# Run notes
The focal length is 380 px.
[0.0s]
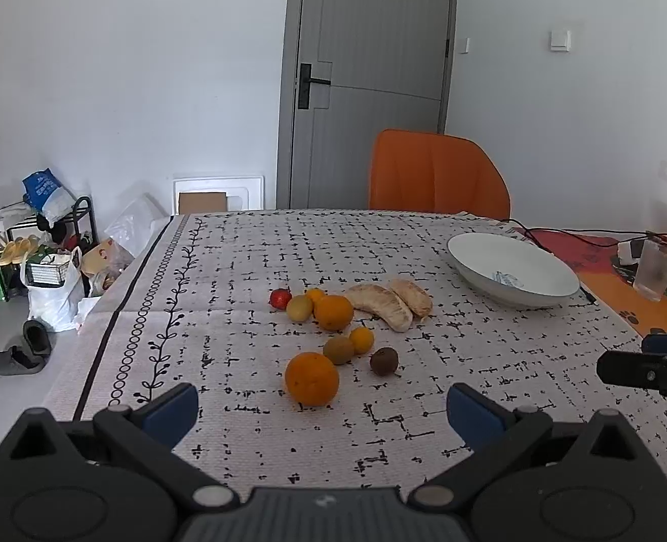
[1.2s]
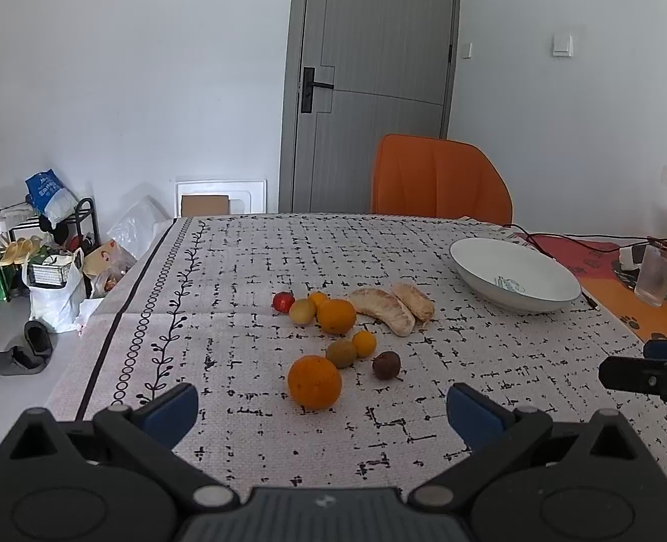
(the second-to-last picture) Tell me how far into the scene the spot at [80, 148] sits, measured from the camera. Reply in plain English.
Close to 155.2 cm.
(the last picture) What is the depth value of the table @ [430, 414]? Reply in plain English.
Around 28.3 cm.
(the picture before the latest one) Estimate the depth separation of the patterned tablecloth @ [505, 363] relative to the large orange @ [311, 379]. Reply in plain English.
Looks like 7.4 cm.
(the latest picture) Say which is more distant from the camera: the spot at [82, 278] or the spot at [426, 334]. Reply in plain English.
The spot at [82, 278], it's more distant.
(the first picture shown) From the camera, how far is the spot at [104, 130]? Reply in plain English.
Around 155.4 cm.
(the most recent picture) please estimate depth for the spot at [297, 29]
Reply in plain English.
About 155.3 cm.
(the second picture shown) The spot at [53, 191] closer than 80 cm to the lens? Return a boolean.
False
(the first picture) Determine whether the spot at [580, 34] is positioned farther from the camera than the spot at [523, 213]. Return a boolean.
False
